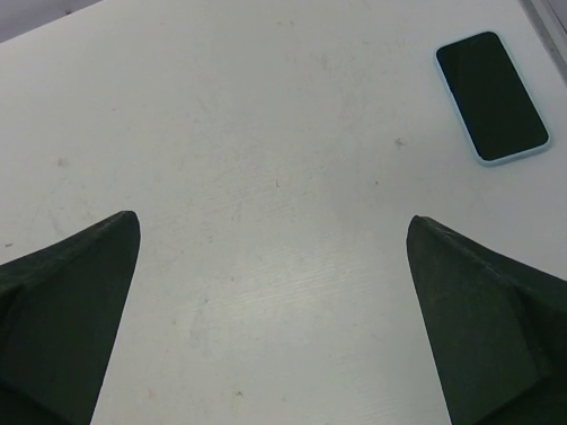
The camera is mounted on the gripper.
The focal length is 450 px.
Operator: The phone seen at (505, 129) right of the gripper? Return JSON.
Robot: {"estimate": true}
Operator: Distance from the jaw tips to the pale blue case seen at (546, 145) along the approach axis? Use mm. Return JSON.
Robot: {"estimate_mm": 221}
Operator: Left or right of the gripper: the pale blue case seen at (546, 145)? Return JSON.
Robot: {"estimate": "right"}
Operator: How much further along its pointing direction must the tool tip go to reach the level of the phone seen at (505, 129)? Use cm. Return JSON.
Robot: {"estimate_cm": 24.1}
